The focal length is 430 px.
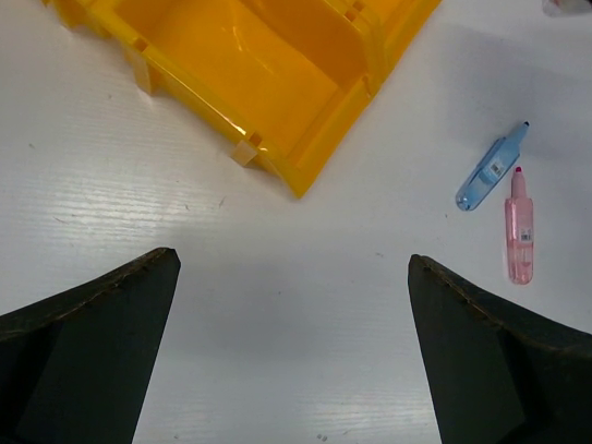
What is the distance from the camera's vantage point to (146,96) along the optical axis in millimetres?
330

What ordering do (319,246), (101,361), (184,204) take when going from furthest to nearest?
(319,246)
(184,204)
(101,361)

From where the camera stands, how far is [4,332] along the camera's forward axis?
7.8cm

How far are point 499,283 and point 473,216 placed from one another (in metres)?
0.07

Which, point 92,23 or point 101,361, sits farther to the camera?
point 92,23

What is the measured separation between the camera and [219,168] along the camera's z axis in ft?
1.12

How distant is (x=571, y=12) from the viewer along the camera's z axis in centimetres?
25.1

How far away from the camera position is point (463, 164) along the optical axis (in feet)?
1.32

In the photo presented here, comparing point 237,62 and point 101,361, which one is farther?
point 237,62

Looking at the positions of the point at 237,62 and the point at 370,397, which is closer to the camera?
the point at 237,62

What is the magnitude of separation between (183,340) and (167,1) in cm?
25.4

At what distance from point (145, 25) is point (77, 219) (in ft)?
0.49

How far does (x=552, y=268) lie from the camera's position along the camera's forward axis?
42.6 cm

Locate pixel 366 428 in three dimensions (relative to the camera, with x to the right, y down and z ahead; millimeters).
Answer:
(61, 177, 369)

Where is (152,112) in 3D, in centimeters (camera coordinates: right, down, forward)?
(-11.1, -8.4, 33.0)

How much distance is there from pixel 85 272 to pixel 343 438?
24.8 centimetres

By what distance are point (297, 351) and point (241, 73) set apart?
232 millimetres

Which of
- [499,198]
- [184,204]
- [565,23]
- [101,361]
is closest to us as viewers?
[101,361]

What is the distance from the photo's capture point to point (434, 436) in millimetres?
386

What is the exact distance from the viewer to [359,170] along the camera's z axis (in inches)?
14.72

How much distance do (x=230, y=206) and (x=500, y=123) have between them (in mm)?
278

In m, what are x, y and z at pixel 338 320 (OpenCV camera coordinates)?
(0.036, 0.083, 0.365)

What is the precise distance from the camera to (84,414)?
0.09 m
